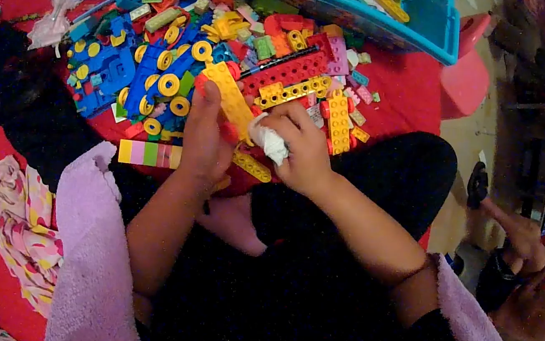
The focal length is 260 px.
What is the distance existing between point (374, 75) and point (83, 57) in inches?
19.49

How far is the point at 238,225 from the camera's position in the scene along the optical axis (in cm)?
39.4

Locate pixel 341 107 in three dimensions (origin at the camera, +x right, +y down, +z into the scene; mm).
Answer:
(107, -99, 383)

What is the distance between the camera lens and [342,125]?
399 millimetres

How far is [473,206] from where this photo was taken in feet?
3.94

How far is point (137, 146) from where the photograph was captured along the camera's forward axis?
0.32 meters

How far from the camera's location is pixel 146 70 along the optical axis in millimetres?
300

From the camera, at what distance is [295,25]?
1.107 ft

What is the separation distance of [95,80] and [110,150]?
0.360 ft

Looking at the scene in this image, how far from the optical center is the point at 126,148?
31.1 cm

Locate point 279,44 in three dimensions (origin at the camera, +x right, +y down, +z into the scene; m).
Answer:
(0.009, -0.186, 0.350)

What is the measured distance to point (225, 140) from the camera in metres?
0.29

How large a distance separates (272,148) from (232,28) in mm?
198

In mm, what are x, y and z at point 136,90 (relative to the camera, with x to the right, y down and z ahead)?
(-186, -110, 306)

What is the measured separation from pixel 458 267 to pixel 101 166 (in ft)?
6.16

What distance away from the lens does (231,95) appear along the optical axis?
29.3 cm
